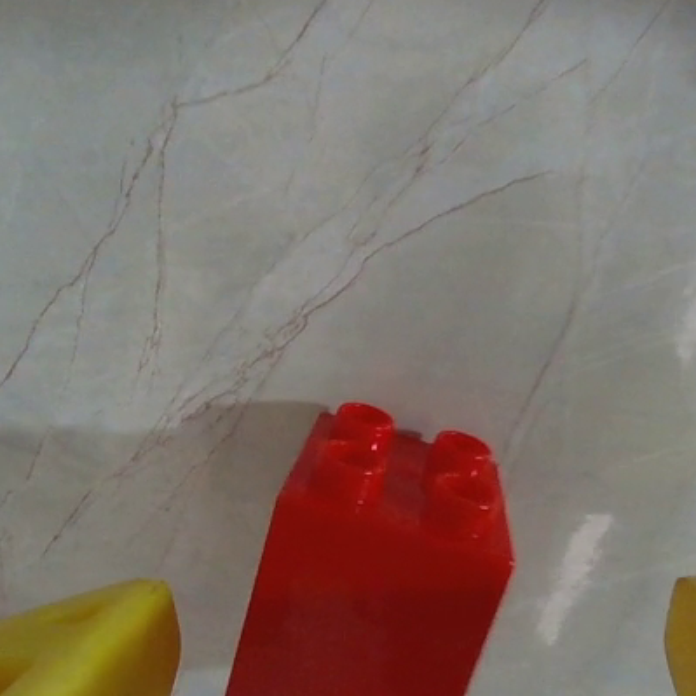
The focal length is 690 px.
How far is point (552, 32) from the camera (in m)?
0.099
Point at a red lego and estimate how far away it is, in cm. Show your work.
Location: (388, 562)
Edges: (262, 559), (491, 621)
Apparent size = √((491 - 262)² + (621 - 559)²) = 237 px
Real size ≈ 3.0 cm
Distance from the camera = focal length · real size / apparent size = 690 · 3.0 / 237 = 8.7 cm
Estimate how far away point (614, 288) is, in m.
0.108
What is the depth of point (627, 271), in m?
0.107
